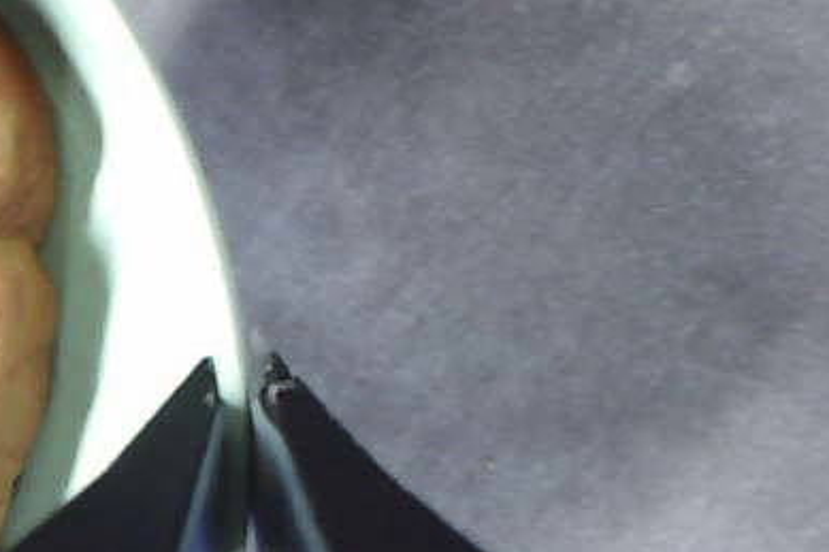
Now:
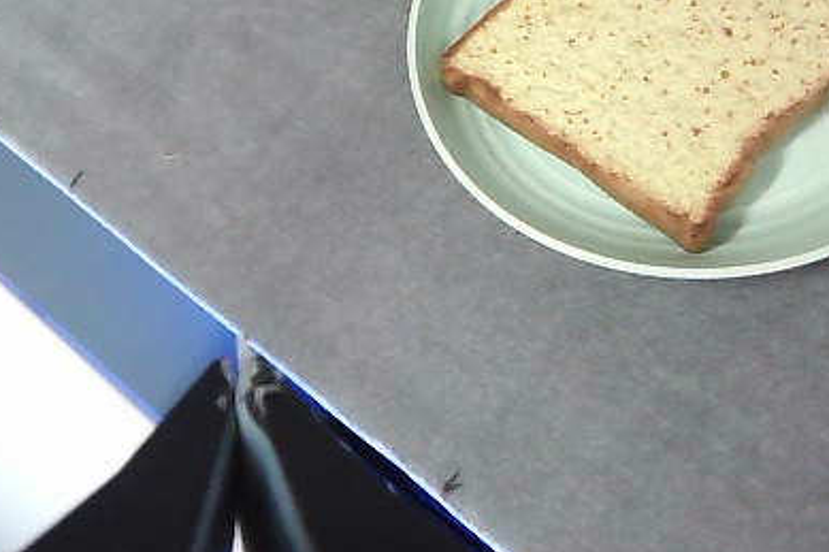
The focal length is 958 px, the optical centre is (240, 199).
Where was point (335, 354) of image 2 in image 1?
out of view
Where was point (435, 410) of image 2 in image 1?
out of view
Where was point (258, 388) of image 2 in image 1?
on the gripper
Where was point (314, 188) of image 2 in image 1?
hidden
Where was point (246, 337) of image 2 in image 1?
out of view
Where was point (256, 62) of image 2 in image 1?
hidden
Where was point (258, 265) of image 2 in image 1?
hidden
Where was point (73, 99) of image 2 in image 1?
out of view
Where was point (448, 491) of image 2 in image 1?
out of view
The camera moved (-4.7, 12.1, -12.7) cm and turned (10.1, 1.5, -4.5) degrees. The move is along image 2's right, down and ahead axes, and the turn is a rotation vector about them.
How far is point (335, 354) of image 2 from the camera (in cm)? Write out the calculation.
In image 1: out of view, so can't triangulate
Estimated depth ≈ 37.3 cm
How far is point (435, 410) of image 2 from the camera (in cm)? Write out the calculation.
In image 1: out of view, so can't triangulate
Estimated depth ≈ 35.2 cm
